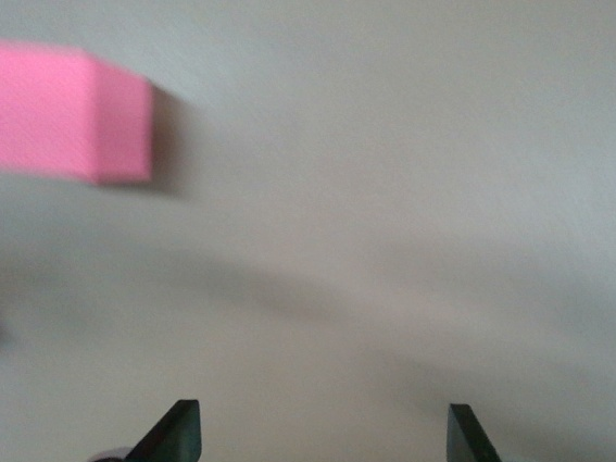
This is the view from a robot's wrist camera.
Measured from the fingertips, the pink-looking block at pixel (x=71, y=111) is 7.7 in away.
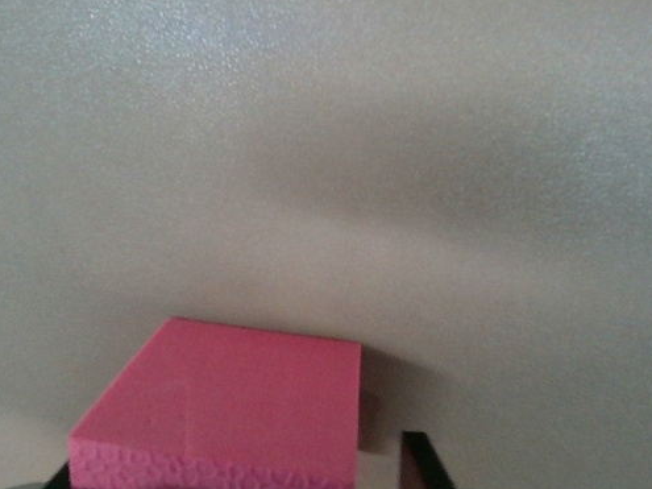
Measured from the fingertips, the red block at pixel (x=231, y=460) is 2.5 in away.
